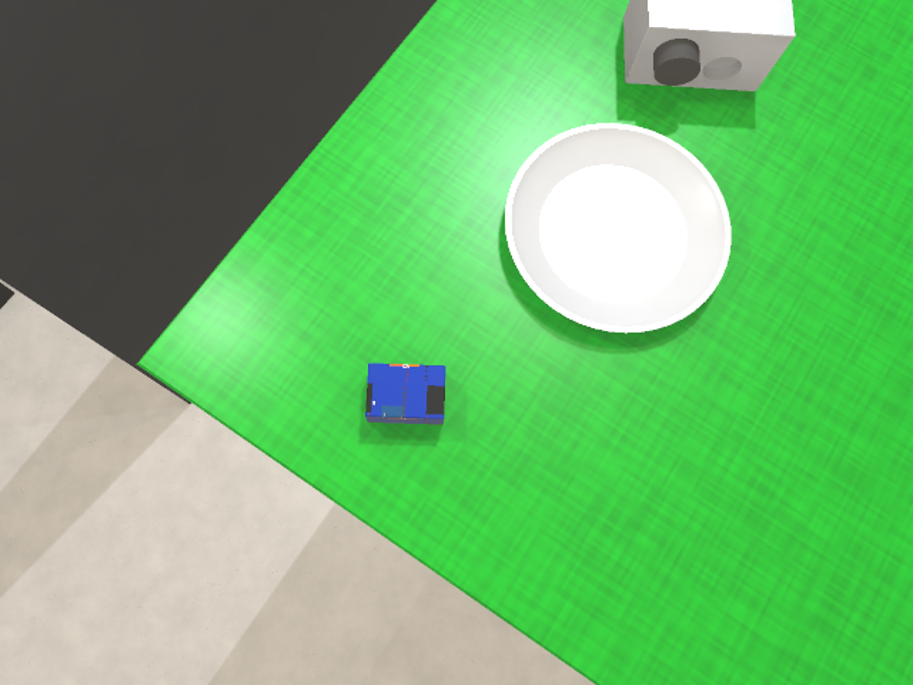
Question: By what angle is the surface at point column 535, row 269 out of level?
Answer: about 33 deg

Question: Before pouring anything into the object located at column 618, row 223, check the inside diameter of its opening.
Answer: about 173mm

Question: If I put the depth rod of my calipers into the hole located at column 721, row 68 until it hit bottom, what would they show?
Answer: about 11mm

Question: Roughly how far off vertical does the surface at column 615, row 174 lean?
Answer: about 90 deg

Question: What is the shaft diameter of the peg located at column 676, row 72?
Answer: about 36mm

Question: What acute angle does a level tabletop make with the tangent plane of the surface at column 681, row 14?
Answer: about 0 deg

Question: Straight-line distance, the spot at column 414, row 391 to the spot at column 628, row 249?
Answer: about 214mm

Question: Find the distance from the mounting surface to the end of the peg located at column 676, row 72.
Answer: about 18mm

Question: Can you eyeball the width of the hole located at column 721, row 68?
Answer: about 31mm

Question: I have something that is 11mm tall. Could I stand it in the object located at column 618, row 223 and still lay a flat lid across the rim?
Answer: yes

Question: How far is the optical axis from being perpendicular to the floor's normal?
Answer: about 74 deg

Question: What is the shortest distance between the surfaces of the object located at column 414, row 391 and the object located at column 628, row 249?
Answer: about 92mm

